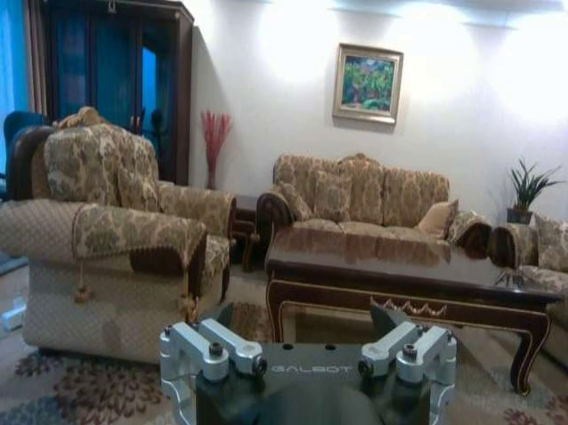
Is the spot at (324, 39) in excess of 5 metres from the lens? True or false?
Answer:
False.
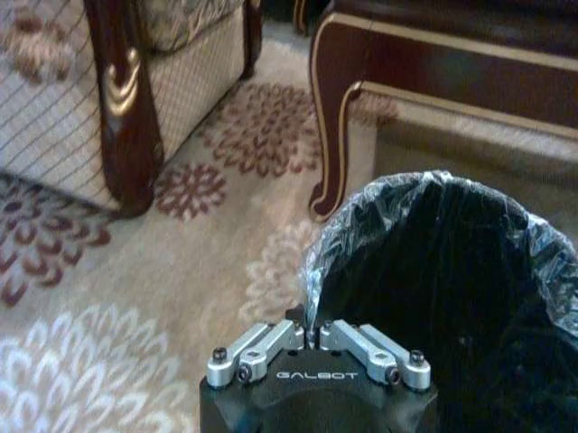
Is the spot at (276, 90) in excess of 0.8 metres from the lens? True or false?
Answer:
True.
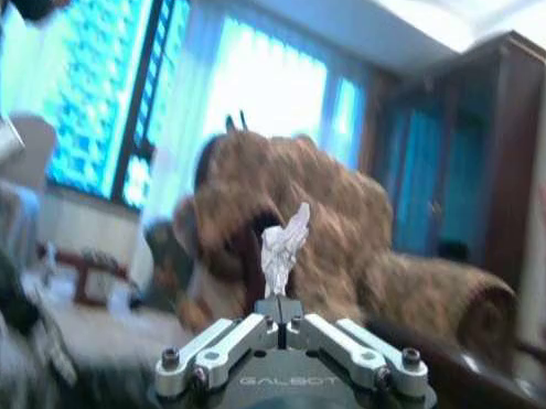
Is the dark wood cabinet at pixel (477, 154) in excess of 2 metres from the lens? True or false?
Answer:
True.
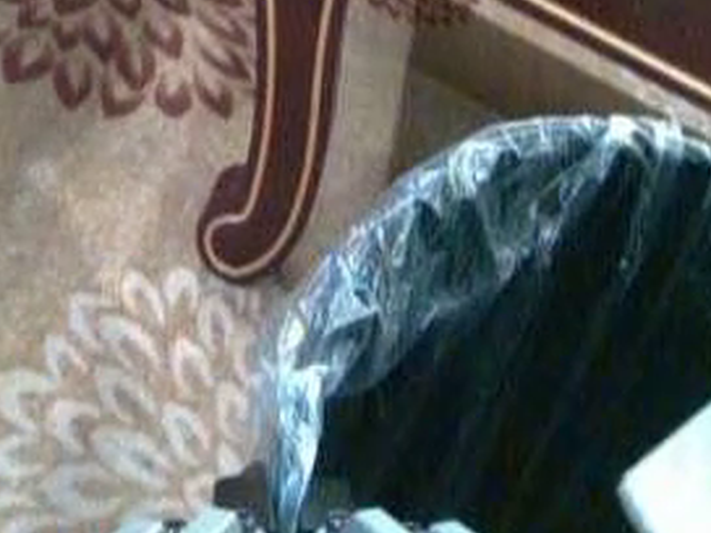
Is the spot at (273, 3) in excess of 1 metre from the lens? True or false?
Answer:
False.
